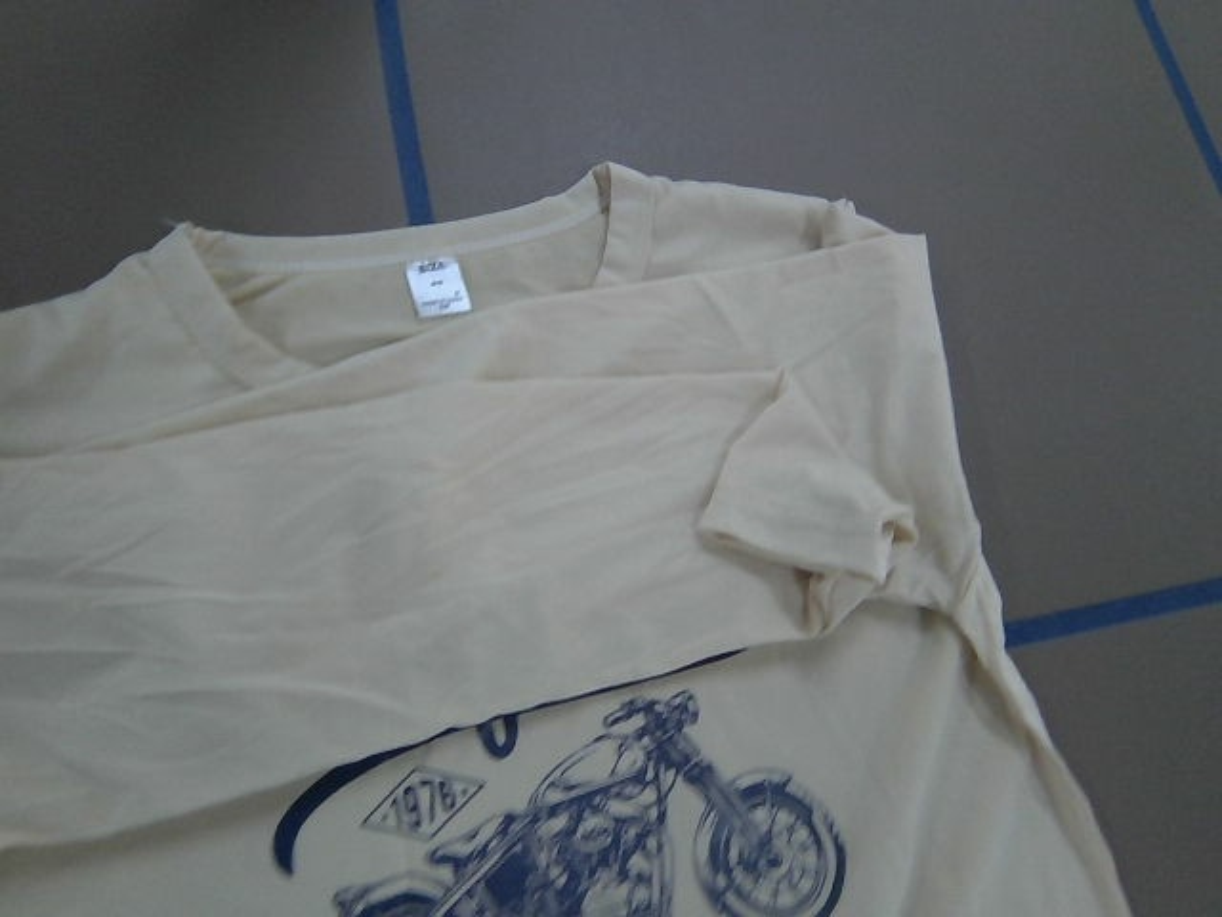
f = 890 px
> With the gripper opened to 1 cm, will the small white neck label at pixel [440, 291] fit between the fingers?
no
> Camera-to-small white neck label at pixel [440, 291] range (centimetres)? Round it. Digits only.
35
